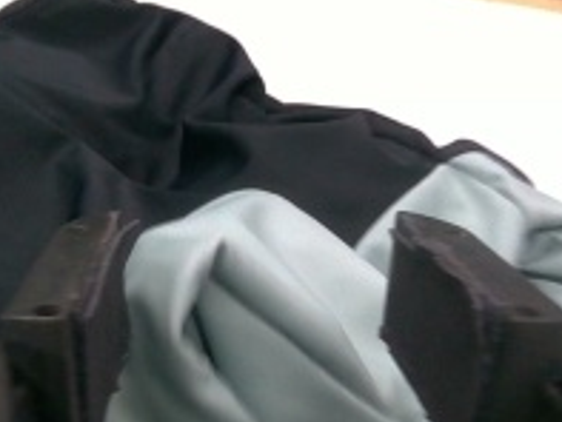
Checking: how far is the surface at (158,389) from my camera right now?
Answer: 0.121 meters
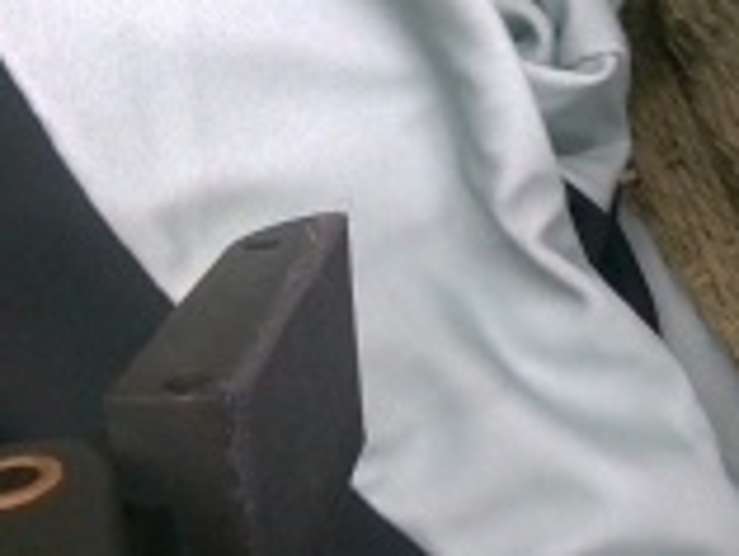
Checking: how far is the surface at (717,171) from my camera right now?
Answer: 0.208 meters
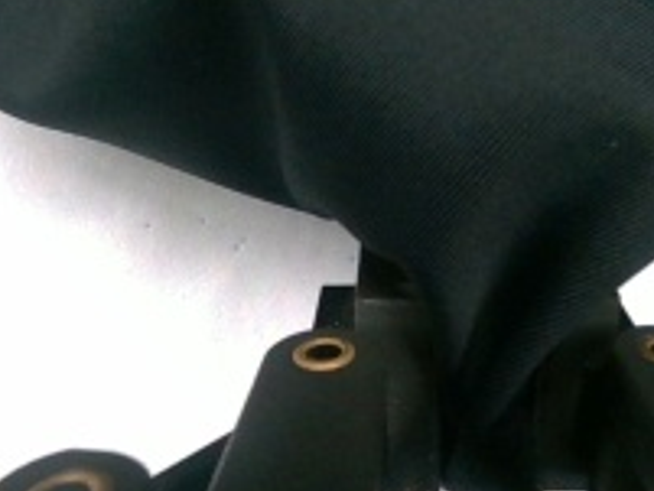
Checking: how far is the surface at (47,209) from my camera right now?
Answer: 0.107 meters
